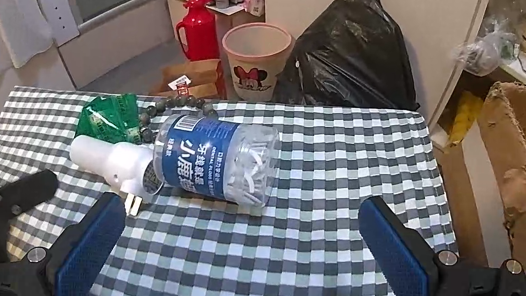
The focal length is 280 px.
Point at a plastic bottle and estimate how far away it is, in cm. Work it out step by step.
Location: (209, 157)
Endpoints: (208, 196), (223, 120)
Apparent span = √((223 - 208)² + (196 - 120)²) = 77 px
True span ≈ 5.6 cm
Depth = focal length × true span / apparent span = 280 × 5.6 / 77 = 20.4 cm
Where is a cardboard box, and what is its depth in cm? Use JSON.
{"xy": [206, 74], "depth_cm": 78.2}
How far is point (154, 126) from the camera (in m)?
0.290
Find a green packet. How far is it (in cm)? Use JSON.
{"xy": [107, 118], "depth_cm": 26.6}
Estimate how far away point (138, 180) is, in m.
0.206
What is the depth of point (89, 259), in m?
0.074
